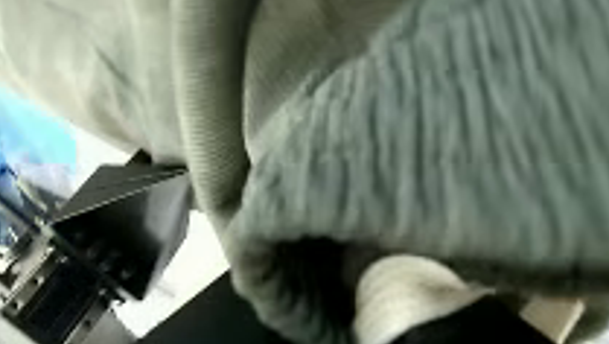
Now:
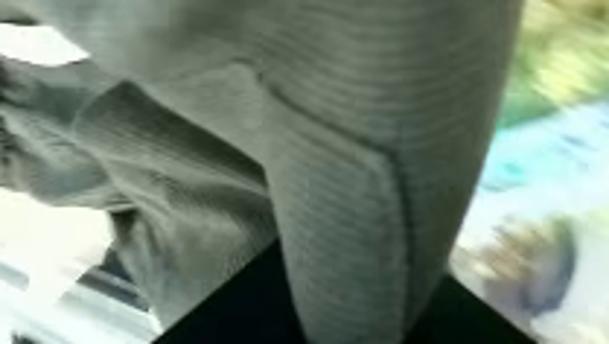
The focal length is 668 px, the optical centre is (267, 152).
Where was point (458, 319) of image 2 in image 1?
on the gripper
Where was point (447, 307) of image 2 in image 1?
on the gripper
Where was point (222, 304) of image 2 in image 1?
on the gripper
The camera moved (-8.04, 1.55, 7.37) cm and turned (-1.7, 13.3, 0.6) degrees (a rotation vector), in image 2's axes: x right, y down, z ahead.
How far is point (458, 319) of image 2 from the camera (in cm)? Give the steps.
Same point in image 1: it moves with the camera, so can't triangulate
Estimated depth ≈ 10.7 cm
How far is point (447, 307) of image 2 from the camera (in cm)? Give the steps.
Same point in image 1: it moves with the camera, so can't triangulate
Estimated depth ≈ 11.2 cm
